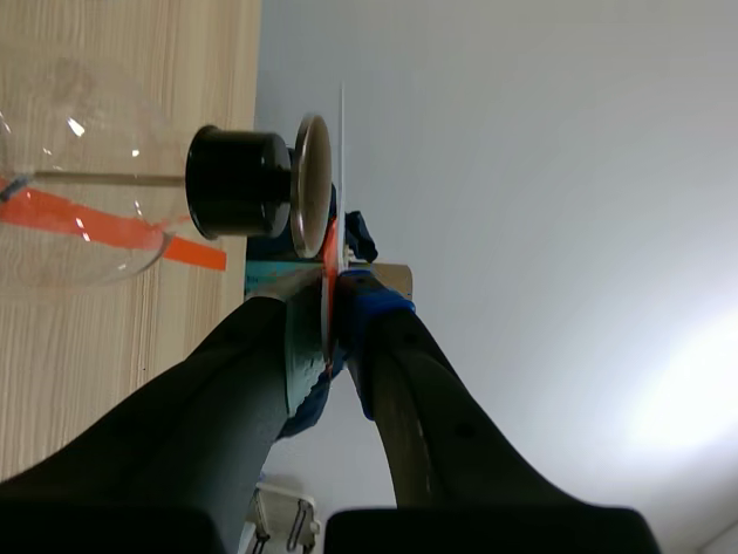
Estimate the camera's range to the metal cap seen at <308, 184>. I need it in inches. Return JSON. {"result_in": 5.9}
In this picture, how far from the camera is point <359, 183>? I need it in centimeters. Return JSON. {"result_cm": 109.0}
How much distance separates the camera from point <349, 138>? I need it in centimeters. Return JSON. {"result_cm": 103.2}
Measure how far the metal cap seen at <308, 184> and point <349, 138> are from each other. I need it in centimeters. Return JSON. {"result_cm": 92.6}
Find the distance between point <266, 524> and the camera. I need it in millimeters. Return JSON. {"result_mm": 2132}
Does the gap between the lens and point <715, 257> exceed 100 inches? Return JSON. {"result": false}
